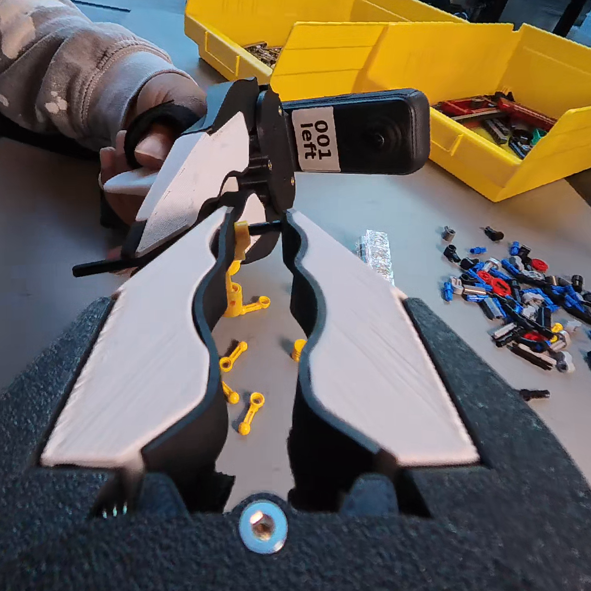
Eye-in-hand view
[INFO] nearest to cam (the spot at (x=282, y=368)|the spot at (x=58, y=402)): spot at (x=58, y=402)
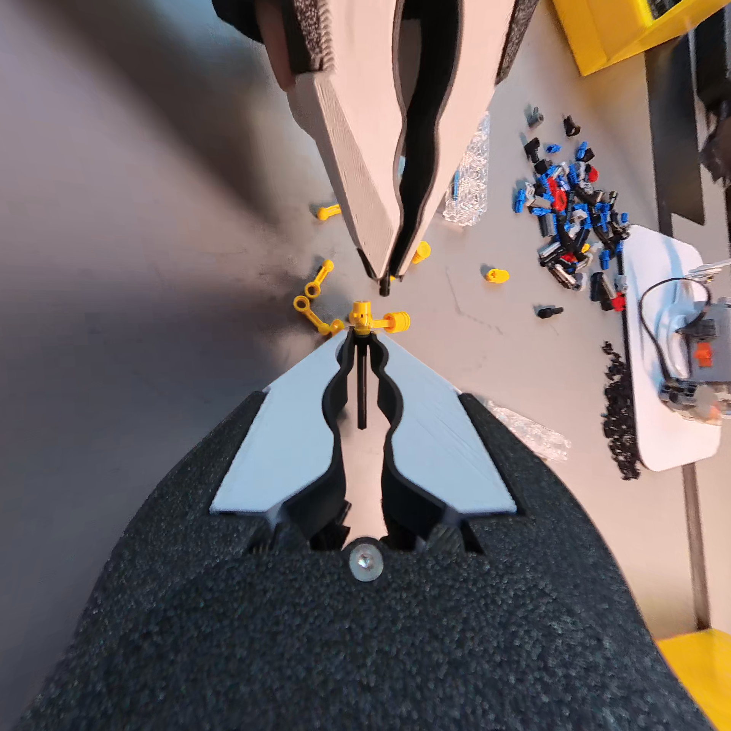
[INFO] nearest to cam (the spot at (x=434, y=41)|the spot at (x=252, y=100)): spot at (x=434, y=41)
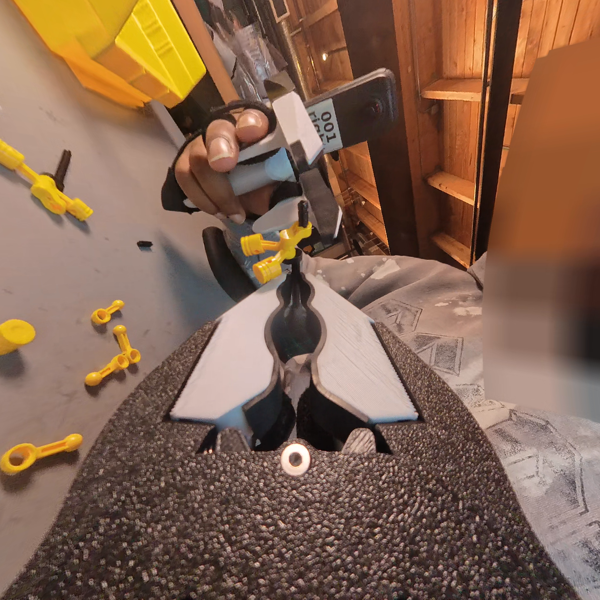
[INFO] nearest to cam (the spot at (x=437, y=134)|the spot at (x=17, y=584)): spot at (x=17, y=584)
